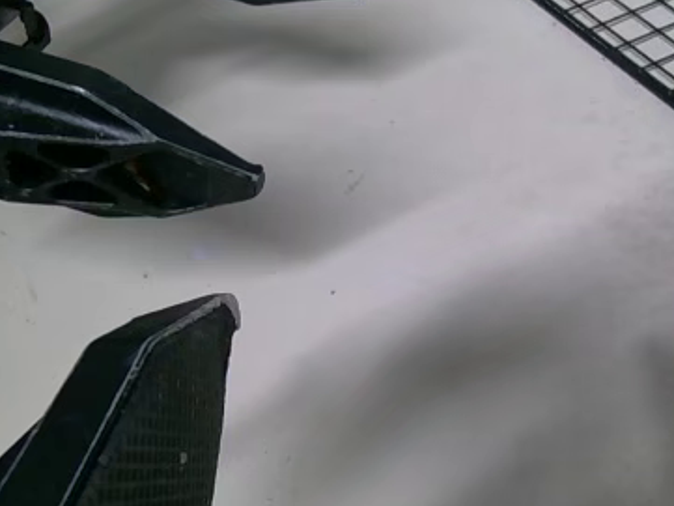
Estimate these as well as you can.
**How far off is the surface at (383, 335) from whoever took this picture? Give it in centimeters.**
16.4 cm

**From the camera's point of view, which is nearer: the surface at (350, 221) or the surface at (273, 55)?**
the surface at (350, 221)

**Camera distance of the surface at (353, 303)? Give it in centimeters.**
17.1 cm

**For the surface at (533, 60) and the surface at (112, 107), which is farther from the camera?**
the surface at (533, 60)

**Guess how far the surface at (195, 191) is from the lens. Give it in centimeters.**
12.3 cm

